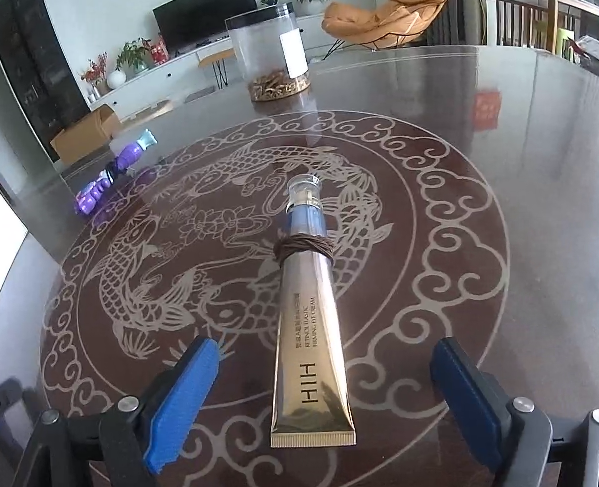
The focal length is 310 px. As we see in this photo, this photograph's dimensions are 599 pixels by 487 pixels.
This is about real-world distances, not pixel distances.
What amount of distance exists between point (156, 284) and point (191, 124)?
0.932 ft

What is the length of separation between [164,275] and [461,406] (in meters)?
0.189

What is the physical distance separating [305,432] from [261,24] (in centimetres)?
39.6

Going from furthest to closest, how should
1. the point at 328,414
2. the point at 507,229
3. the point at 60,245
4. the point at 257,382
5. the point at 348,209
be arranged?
the point at 60,245 → the point at 348,209 → the point at 507,229 → the point at 257,382 → the point at 328,414

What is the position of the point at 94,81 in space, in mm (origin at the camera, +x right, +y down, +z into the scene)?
(-2200, -1728, 2386)

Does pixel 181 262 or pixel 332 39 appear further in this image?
pixel 332 39

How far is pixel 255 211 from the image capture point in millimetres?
218

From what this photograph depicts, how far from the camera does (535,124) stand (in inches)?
8.93

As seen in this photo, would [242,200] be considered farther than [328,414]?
Yes

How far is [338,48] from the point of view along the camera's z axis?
217.2cm

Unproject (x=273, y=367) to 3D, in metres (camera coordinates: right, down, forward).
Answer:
(-0.013, 0.058, 0.136)

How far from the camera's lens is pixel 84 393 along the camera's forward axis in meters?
0.146

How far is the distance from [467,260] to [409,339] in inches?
2.24

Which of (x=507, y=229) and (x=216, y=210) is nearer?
(x=507, y=229)

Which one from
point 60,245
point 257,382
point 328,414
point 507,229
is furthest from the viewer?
point 60,245

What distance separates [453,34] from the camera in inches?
75.14

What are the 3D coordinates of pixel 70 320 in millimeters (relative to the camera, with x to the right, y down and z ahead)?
(-188, 58, 193)

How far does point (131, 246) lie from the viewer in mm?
230

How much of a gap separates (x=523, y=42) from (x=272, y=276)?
8.393ft

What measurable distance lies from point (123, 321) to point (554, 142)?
0.385 m

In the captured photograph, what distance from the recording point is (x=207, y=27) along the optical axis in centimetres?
229.5

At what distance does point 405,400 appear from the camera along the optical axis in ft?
0.364

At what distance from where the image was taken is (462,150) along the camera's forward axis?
0.706ft
